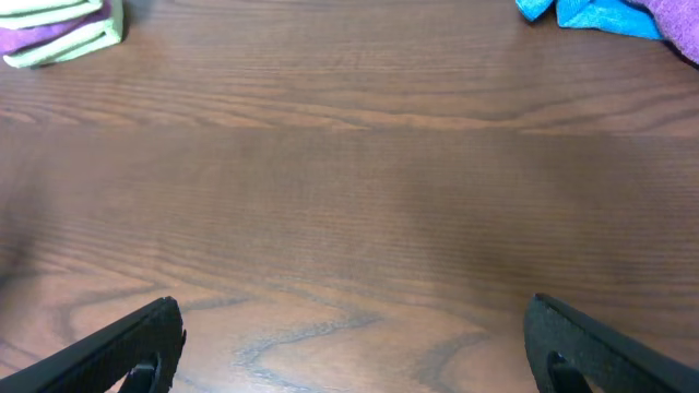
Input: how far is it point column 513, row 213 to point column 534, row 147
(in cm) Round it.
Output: I get 7 cm.
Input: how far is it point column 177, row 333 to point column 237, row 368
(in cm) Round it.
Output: I get 21 cm.
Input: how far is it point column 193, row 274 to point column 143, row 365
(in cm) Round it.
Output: I get 25 cm.
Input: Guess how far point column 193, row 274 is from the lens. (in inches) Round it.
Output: Approximately 13 in.
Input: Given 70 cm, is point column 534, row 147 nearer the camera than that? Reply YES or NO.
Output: YES
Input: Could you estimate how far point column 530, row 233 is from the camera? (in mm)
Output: Point column 530, row 233 sits about 284 mm away.
